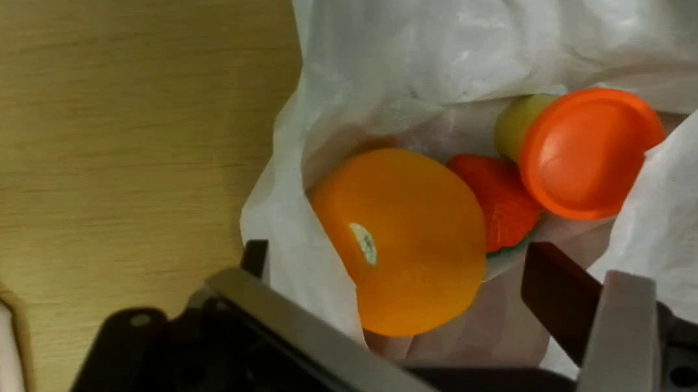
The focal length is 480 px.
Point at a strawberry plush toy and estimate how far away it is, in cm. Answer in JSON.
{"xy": [496, 200], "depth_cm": 20.9}
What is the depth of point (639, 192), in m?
0.172
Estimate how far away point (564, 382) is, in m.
0.091
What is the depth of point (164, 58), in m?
0.229
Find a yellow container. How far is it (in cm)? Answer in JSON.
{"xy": [586, 152], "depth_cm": 18.5}
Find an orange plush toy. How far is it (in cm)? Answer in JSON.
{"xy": [411, 239], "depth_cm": 18.4}
